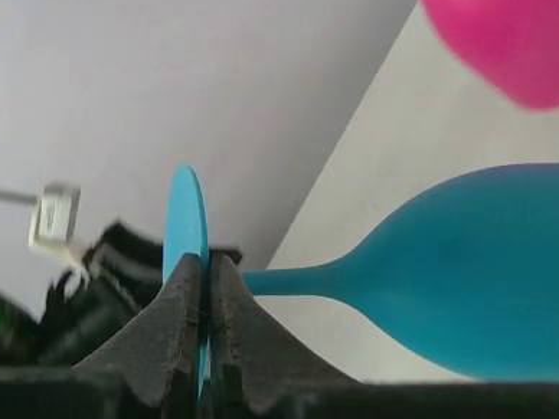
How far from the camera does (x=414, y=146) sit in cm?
67.9

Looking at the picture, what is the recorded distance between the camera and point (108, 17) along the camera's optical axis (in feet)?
2.306

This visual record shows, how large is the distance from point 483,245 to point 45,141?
0.664 m

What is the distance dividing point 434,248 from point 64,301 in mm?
336

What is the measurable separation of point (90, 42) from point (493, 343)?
0.664 m

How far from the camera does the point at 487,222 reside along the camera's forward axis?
0.181 metres

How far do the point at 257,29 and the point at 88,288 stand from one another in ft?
1.619

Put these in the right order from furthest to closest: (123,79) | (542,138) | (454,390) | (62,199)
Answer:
(123,79) > (542,138) > (62,199) > (454,390)

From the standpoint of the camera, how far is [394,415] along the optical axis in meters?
0.034

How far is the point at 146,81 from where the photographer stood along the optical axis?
2.444ft

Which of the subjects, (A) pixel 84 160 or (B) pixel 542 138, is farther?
(A) pixel 84 160

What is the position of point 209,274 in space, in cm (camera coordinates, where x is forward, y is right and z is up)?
(12.7, -1.6, -1.5)

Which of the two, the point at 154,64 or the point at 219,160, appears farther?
the point at 219,160

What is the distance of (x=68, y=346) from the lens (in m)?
0.411

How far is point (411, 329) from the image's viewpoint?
0.594ft

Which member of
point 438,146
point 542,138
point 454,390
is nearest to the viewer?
point 454,390

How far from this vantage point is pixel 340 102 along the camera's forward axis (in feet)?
2.829

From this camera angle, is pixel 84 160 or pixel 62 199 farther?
pixel 84 160

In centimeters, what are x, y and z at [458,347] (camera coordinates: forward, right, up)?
(17.7, 5.3, -4.1)

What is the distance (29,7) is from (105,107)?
0.155 metres

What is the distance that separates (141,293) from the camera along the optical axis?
39.1 cm

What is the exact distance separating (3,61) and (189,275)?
0.670 m

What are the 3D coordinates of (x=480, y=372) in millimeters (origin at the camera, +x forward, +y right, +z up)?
(179, 60, -49)
